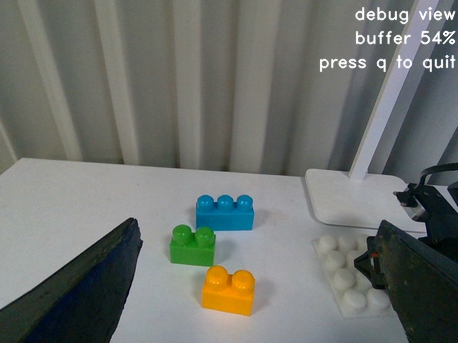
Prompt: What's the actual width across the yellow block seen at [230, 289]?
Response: Best guess: 63 mm.

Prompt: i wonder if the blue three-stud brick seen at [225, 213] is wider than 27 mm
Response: yes

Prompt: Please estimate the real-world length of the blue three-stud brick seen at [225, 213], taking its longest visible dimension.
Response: 97 mm or so.

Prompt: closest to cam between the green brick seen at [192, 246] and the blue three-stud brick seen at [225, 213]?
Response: The nearer one is the green brick.

